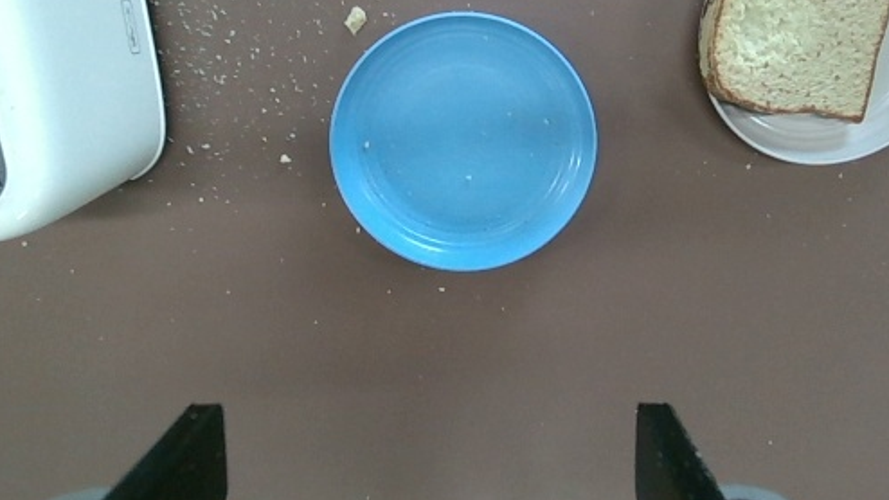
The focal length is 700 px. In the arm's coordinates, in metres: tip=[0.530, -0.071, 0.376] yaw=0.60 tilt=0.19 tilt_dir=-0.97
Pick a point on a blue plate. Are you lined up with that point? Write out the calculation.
Blue plate: pixel (461, 119)
Where the gripper would land: (462, 98)
Error right in the image ~ -0.001 m
Error up in the image ~ -0.016 m
Image right, in the arm's axes = (cos(yaw), sin(yaw)) = (cos(0.60), sin(0.60)) = (0.825, 0.565)
Image up, in the arm's axes = (-sin(yaw), cos(yaw)) = (-0.565, 0.825)
Move = error right * image right + error up * image up = -0.001 * (0.825, 0.565) + (-0.016) * (-0.565, 0.825) = (0.008, -0.014) m
New position = tip + move = (0.530, -0.071) + (0.008, -0.014) = (0.538, -0.085) m
Length of the move = sqrt(0.008**2 + (-0.014)**2) = 0.016 m
Lined up (within 0.02 m)? 0.016 < 0.02, so yes
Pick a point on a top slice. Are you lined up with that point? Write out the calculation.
Top slice: pixel (792, 29)
Where the gripper would land: (462, 98)
Error right in the image ~ 0.234 m
Error up in the image ~ 0.050 m
Image right, in the arm's axes = (cos(yaw), sin(yaw)) = (cos(0.60), sin(0.60)) = (0.825, 0.565)
Image up, in the arm's axes = (-sin(yaw), cos(yaw)) = (-0.565, 0.825)
Move = error right * image right + error up * image up = 0.234 * (0.825, 0.565) + 0.050 * (-0.565, 0.825) = (0.165, 0.173) m
New position = tip + move = (0.530, -0.071) + (0.165, 0.173) = (0.695, 0.102) m
Length of the move = sqrt(0.165**2 + 0.173**2) = 0.239 m
Lined up (within 0.02 m)? 0.239 >= 0.02, so no
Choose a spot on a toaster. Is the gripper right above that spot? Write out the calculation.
Toaster: pixel (29, 89)
Where the gripper would land: (462, 98)
Error right in the image ~ -0.227 m
Error up in the image ~ 0.042 m
Image right, in the arm's axes = (cos(yaw), sin(yaw)) = (cos(0.60), sin(0.60)) = (0.825, 0.565)
Image up, in the arm's axes = (-sin(yaw), cos(yaw)) = (-0.565, 0.825)
Move = error right * image right + error up * image up = -0.227 * (0.825, 0.565) + 0.042 * (-0.565, 0.825) = (-0.211, -0.094) m
New position = tip + move = (0.530, -0.071) + (-0.211, -0.094) = (0.319, -0.165) m
Length of the move = sqrt((-0.211)**2 + (-0.094)**2) = 0.231 m
Lined up (within 0.02 m)? 0.231 >= 0.02, so no
